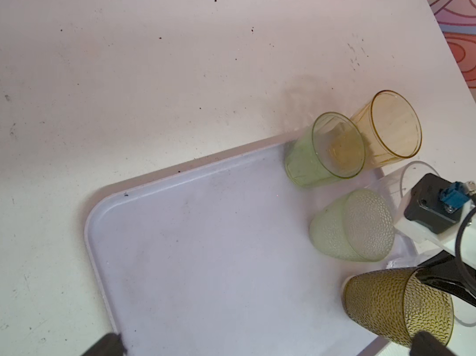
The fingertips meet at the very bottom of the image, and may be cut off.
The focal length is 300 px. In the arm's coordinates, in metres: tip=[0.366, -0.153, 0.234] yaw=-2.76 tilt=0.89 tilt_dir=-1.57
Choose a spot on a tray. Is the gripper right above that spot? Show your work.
Tray: pixel (244, 343)
Going straight down, the gripper lands at: (165, 314)
Gap right in the picture: about 0.082 m
Gap up in the picture: about -0.027 m
Picture right, in the arm's axes = (cos(yaw), sin(yaw)) = (cos(-2.76), sin(-2.76)) = (-0.928, -0.372)
Picture up, in the arm's axes = (-sin(yaw), cos(yaw)) = (0.372, -0.928)
Move = gap right * picture right + gap up * picture up = 0.082 * (-0.928, -0.372) + (-0.027) * (0.372, -0.928) = (-0.086, -0.005) m
Goal = tip + move = (0.366, -0.153) + (-0.086, -0.005) = (0.280, -0.158) m
Length of the move = sqrt((-0.086)^2 + (-0.005)^2) = 0.086 m
Lined up (within 0.02 m)? 0.086 >= 0.02, so no
